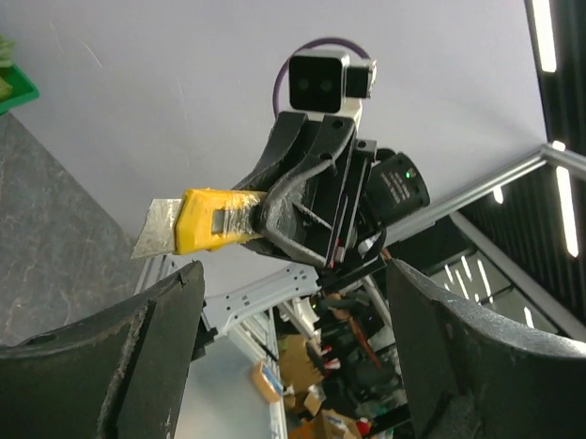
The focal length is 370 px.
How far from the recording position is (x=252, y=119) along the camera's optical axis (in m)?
0.75

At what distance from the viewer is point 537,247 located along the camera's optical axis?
359.6cm

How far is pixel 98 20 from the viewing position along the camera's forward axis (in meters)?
0.63

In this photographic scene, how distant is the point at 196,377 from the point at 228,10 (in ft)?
2.30

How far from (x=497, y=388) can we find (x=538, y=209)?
3.98 metres

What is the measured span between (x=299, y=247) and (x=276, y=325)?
1540mm

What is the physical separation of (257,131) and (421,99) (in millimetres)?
354

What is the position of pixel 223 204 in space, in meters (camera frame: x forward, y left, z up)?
(0.143, 0.027, 0.006)

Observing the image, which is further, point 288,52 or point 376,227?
point 288,52

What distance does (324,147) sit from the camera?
23.0cm

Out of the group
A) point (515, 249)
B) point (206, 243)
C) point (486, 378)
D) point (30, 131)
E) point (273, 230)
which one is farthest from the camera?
point (515, 249)

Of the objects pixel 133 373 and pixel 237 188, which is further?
pixel 237 188

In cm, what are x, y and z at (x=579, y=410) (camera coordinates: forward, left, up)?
(5.0, -4.0, -2.7)

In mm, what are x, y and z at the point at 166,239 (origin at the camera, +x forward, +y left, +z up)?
(117, 40, -6)

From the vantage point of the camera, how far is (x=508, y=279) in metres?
3.98

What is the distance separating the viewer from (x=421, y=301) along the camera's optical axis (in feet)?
0.34

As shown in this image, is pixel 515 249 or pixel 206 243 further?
pixel 515 249

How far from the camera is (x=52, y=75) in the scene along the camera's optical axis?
658 millimetres

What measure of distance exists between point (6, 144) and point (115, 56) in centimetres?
23.5

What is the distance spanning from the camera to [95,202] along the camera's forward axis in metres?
0.73

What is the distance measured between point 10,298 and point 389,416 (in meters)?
3.53

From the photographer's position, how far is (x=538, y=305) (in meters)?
3.71

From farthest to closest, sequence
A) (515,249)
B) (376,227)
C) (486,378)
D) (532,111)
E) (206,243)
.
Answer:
(515,249) → (532,111) → (376,227) → (206,243) → (486,378)
